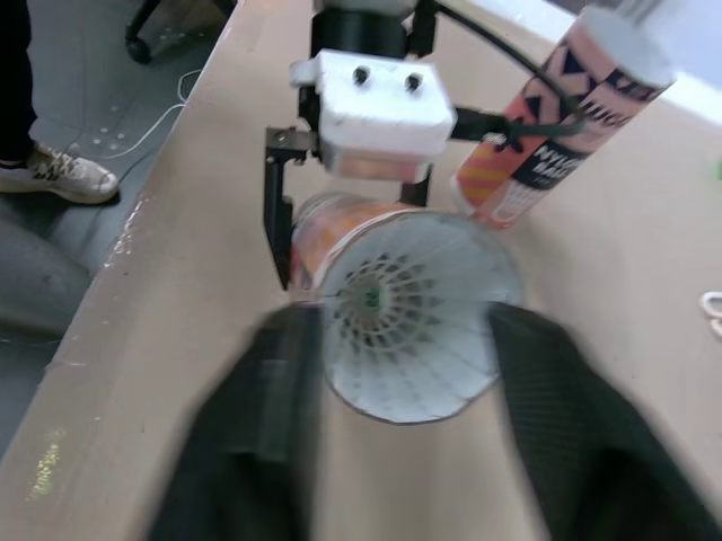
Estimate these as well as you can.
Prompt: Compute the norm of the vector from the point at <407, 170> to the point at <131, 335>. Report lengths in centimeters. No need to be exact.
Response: 15 centimeters

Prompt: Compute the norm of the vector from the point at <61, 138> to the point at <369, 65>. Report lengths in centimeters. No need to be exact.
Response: 115 centimeters

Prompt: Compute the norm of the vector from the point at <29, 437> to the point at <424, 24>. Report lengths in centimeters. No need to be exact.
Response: 24 centimeters

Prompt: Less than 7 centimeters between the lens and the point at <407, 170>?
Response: no

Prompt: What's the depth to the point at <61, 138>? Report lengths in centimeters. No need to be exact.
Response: 103 centimeters

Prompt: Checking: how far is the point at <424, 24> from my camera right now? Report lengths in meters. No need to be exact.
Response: 0.19 meters

